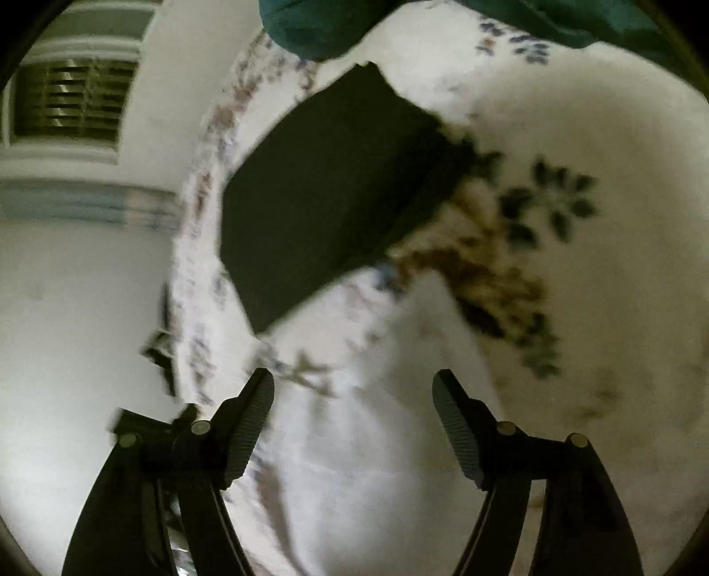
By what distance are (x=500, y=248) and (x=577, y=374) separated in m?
0.102

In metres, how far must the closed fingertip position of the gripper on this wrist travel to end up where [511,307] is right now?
0.115

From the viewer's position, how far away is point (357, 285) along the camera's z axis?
0.258 metres

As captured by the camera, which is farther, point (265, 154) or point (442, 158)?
point (265, 154)

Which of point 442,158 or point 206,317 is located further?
point 206,317

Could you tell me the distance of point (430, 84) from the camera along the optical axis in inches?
7.20

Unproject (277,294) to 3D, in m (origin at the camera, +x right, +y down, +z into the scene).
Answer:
(-0.095, -0.006, 0.327)

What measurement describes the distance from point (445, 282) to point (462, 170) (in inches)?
3.44

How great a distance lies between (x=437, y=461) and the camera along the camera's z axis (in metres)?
0.193

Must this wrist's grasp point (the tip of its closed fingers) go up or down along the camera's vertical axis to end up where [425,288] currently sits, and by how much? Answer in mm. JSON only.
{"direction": "up", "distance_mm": 45}

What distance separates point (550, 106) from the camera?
11.4 centimetres

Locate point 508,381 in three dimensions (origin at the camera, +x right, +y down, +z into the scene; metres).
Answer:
(0.107, 0.057, 0.162)

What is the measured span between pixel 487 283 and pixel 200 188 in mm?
925

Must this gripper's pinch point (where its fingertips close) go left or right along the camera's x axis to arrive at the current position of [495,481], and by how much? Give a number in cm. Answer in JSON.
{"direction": "right", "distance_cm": 3.6}

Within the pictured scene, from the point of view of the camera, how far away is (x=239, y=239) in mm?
369

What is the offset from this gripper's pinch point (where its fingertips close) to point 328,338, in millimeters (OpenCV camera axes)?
(-29, 5, 159)

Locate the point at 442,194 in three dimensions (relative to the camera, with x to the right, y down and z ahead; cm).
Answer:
(6.8, -8.0, 19.2)

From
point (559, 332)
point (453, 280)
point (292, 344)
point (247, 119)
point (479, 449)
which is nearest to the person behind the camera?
point (479, 449)

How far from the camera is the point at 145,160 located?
1.046m

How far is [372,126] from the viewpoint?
8.56 inches

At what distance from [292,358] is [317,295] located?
9.6 centimetres

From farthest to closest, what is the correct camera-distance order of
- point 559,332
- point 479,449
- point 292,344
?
1. point 292,344
2. point 559,332
3. point 479,449

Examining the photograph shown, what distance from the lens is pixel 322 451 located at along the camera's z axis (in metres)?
0.294

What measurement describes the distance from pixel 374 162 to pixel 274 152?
18.4 centimetres

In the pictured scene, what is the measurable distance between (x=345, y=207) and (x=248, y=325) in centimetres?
27.7

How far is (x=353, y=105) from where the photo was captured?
0.782ft
